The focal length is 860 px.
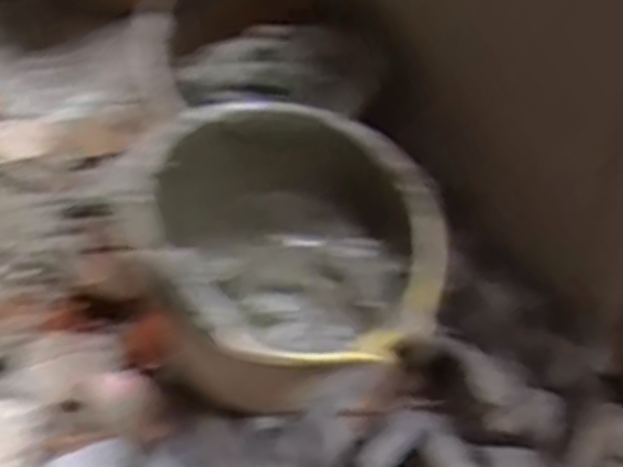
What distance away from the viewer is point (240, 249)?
0.839 metres

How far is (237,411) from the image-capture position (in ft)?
2.765

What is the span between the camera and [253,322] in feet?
2.595

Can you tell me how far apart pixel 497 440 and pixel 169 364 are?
1.095 ft

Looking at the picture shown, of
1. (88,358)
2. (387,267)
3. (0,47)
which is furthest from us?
(0,47)

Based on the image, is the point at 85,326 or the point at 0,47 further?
the point at 0,47

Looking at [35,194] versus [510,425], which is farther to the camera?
[35,194]

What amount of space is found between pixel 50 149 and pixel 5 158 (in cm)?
5.9

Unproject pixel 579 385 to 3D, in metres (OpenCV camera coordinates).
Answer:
(0.259, 0.147, 0.824)

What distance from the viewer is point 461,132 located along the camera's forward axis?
98.0 centimetres

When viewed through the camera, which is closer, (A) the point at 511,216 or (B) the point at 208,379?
(B) the point at 208,379

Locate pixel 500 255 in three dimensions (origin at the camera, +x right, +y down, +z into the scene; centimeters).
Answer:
(21.8, 2.5, 98.4)

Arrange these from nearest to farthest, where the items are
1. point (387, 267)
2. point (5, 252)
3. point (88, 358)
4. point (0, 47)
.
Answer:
1. point (387, 267)
2. point (88, 358)
3. point (5, 252)
4. point (0, 47)

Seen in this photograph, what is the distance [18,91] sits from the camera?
121.5 cm

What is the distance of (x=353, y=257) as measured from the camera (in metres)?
0.791

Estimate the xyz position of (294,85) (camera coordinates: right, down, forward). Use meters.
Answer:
(-0.018, -0.158, 0.918)

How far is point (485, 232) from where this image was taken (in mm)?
980

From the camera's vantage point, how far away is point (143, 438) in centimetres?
84.1

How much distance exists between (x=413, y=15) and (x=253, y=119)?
1.022ft

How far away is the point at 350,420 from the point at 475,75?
0.408 metres

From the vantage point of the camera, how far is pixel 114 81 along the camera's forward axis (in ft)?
3.884

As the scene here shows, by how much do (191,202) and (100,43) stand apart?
544 mm
